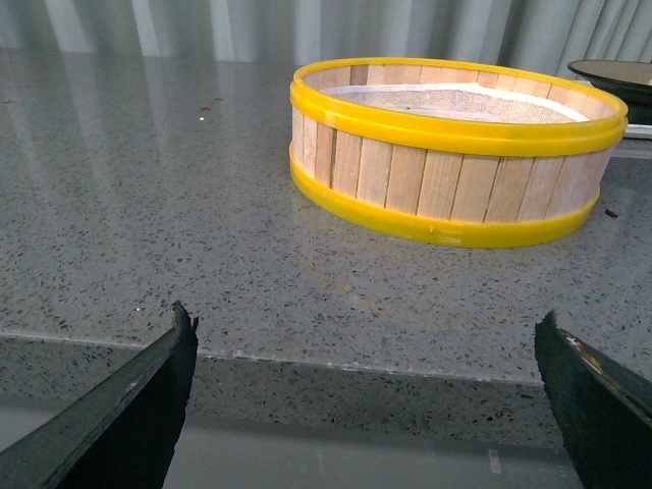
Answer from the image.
Looking through the camera, the surface at <65, 191> is about 26 cm away.
The vector from the surface at <65, 191> to the surface at <472, 150> has a length of 25 cm.
Looking at the surface at <357, 329> and the surface at <441, 236>, the camera sits closer to the surface at <357, 329>.
The surface at <22, 207> appears at a camera distance of 24 cm.
The range from the camera to the surface at <472, 150> is 19 cm.
